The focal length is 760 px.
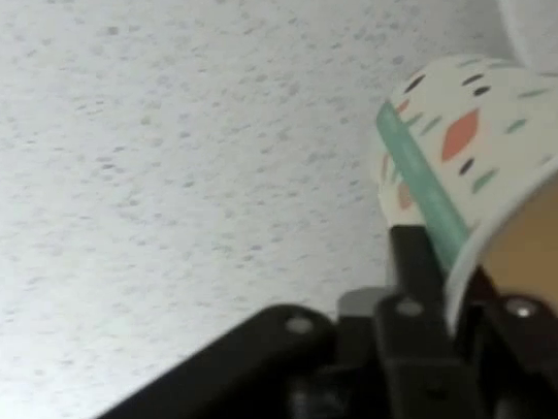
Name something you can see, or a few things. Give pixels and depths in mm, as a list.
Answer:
- teal strip [426,179]: 181 mm

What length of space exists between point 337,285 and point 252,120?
0.320 ft

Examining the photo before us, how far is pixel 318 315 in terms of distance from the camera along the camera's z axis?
0.407 ft

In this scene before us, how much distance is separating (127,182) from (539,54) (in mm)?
176

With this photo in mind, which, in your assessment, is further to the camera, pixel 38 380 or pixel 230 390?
pixel 38 380

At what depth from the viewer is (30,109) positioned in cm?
28.1

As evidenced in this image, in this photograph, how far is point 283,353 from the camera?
113mm

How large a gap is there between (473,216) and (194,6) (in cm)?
15.9

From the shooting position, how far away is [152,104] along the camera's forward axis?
289 mm

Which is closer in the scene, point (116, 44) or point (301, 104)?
point (116, 44)

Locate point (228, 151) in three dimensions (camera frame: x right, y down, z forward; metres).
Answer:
(-0.020, -0.024, 0.306)

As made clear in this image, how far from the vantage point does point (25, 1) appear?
0.260 metres

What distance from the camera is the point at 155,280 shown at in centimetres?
33.4

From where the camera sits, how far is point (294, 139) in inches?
12.14

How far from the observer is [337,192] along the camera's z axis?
0.327 metres

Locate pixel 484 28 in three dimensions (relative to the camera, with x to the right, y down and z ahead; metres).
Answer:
(0.081, -0.072, 0.297)

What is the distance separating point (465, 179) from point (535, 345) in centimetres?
5.2

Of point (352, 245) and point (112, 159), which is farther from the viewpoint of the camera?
point (352, 245)
